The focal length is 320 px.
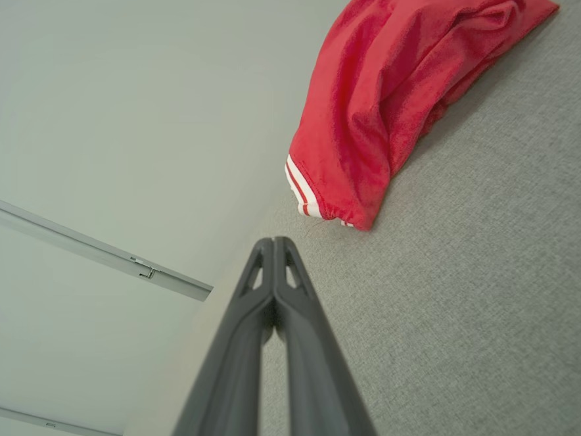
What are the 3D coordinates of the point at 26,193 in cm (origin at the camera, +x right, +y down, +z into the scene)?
(-40.2, -3.8, 45.6)

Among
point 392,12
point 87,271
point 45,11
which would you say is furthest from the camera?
point 87,271

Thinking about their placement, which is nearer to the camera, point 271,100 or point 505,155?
point 505,155

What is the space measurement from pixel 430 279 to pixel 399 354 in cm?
4.5

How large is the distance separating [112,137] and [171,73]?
12.5 cm

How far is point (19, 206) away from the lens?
46.4 centimetres

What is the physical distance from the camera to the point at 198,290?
616 millimetres

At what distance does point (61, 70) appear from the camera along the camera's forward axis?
1.265ft

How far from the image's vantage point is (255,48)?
0.41 m

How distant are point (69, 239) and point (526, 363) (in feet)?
1.95

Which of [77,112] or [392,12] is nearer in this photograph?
[392,12]

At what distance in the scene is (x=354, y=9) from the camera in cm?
26.5

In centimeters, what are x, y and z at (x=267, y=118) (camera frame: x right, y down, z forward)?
(-3.2, -14.2, 46.0)

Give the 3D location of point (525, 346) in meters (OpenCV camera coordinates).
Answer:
(0.097, 0.053, 0.138)

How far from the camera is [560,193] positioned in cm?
15.4

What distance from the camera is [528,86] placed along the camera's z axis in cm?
18.7

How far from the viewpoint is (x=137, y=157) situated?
45.8 centimetres

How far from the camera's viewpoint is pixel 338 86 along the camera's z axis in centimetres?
24.2

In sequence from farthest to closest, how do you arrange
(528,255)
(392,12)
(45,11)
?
1. (45,11)
2. (392,12)
3. (528,255)

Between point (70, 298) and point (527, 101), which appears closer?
point (527, 101)

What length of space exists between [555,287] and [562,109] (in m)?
0.09

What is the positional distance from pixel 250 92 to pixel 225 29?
3.16 inches

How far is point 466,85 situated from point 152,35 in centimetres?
35.9
